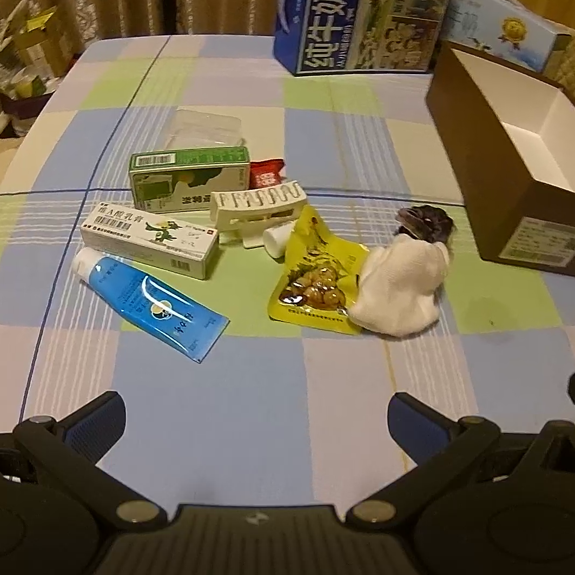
**Question:** How wide is the blue tube at (151, 304), for grasping purposes in centimeters?
**Answer:** Close to 4.2 centimeters.

**Question:** If you measured straight from the blue tube at (151, 304) to the yellow snack packet at (316, 290) with a ruler, what would you get in centimeters?
**Answer:** 13.6 centimeters

